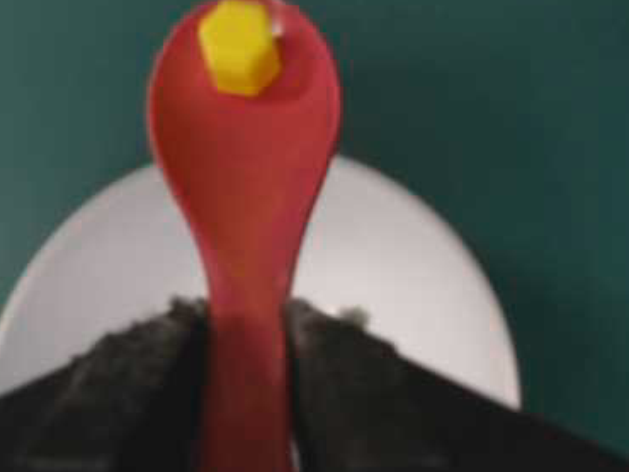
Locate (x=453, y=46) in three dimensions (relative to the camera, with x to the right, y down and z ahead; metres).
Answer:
(0.051, -0.070, 0.413)

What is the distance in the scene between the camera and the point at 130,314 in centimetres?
35.9

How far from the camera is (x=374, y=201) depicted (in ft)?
1.094

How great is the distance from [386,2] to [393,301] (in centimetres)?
12.7

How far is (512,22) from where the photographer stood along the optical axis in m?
0.415

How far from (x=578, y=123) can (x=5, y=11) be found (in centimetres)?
22.1

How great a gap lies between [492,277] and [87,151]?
15.5 cm

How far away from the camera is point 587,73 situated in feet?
1.334

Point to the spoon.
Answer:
(245, 192)

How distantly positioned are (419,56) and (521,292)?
9.6 centimetres

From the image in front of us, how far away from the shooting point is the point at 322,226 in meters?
0.355

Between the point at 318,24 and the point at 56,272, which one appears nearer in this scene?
the point at 56,272

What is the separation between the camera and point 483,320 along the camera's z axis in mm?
318

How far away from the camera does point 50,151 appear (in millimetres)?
410

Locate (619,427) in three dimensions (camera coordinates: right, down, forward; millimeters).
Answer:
(101, 63, 367)

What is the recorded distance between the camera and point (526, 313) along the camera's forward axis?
0.381 meters

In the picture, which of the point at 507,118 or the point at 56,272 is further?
the point at 507,118
